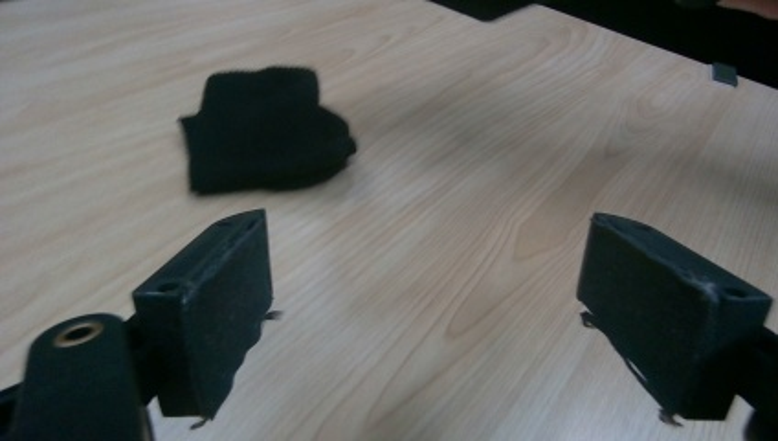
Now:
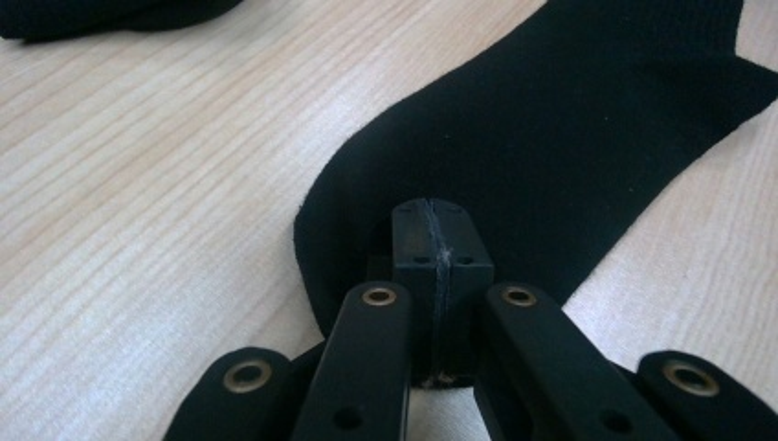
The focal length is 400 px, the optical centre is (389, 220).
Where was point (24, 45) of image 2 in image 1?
[198, 195]
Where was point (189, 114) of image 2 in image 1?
[300, 248]
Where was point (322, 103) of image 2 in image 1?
[388, 247]
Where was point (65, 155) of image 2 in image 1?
hidden
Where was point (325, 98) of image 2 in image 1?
[390, 243]
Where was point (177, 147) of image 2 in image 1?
[291, 269]
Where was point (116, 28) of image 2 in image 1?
[255, 187]
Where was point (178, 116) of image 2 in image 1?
[293, 248]
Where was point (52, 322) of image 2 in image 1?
hidden
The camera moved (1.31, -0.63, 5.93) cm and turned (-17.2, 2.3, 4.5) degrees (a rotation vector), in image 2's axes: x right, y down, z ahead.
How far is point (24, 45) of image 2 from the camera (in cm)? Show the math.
In image 1: (198, 195)
Lens distortion: small
With the camera's turn undone = (198, 195) rotated by (17.2, -2.3, -4.5) degrees = (159, 84)
Parallax in x = 159 - 24 = 135 px
Pixels from centre = 159 - 389 = -230 px
Depth = (focal length · move right - pixels from centre · move ahead) / parallax = (400 · 1.31 - (-230) · 5.93) / 135 = (524 - (-1363.9)) / 135 = 1887.9 / 135 = 14.0 cm
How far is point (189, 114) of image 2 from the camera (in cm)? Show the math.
In image 1: (300, 248)
Lens distortion: small
With the camera's turn undone = (300, 248) rotated by (17.2, -2.3, -4.5) degrees = (278, 134)
Parallax in x = 278 - 189 = 89 px
Pixels from centre = 278 - 389 = -111 px
Depth = (focal length · move right - pixels from centre · move ahead) / parallax = (400 · 1.31 - (-111) · 5.93) / 89 = (524 - (-658.23)) / 89 = 1182.23 / 89 = 13.3 cm
